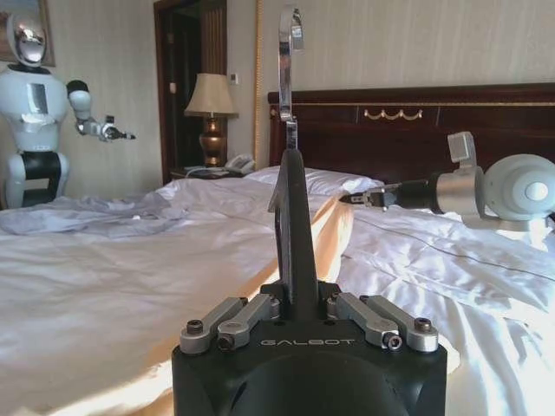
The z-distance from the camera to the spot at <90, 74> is 3.203 meters.
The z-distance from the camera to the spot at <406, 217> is 1.220 meters.
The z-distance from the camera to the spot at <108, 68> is 3.301 meters.
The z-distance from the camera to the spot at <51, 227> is 1.145 meters.
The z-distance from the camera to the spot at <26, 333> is 0.614 meters.
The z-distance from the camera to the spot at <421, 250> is 1.002 meters.
